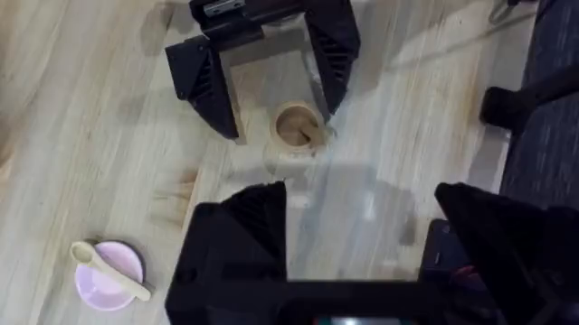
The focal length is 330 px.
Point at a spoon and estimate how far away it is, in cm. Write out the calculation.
Location: (85, 255)
Edge pixels: (72, 244), (143, 301)
Apparent size = sqrt((143 - 72)**2 + (301 - 244)**2) = 91 px
True size ~ 10.6 cm
Distance = focal length * true size / apparent size = 330 * 10.6 / 91 = 38.4 cm
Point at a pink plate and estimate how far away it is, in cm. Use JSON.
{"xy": [103, 294], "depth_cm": 38.4}
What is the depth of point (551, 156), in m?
1.134
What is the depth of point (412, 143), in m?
0.400
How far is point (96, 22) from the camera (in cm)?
42.5
